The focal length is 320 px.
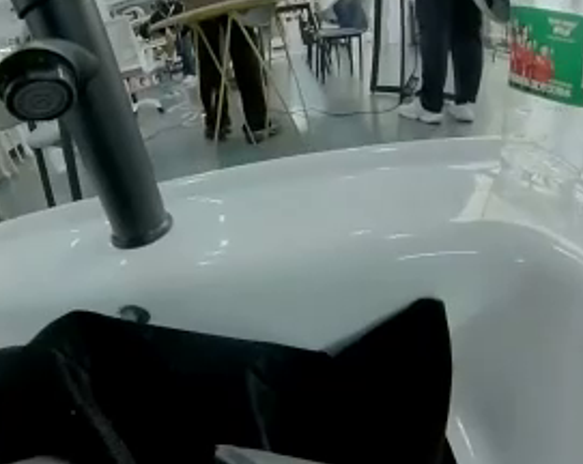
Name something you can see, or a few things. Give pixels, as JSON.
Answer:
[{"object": "bag", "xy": [306, 370]}]

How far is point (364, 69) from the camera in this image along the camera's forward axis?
2.795 m

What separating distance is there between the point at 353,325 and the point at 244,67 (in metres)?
1.613

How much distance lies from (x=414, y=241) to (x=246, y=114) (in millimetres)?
1651

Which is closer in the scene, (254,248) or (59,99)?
(59,99)

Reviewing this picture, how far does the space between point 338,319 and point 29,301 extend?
0.199 metres

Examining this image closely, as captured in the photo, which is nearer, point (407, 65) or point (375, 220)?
point (375, 220)

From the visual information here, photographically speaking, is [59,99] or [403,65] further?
[403,65]

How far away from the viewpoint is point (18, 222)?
0.227 meters

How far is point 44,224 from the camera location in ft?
0.722

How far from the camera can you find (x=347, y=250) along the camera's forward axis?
189 mm

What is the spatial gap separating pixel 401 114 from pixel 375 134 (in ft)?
1.216

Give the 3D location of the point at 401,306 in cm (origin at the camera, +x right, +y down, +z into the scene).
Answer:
(6.3, 4.0, 19.1)

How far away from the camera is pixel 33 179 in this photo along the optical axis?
182.2 centimetres

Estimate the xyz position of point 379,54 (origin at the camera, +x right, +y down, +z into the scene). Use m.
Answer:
(0.650, -1.189, 2.253)

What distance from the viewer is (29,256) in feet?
0.625

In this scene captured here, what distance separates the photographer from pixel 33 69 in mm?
73

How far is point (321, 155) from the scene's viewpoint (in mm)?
265
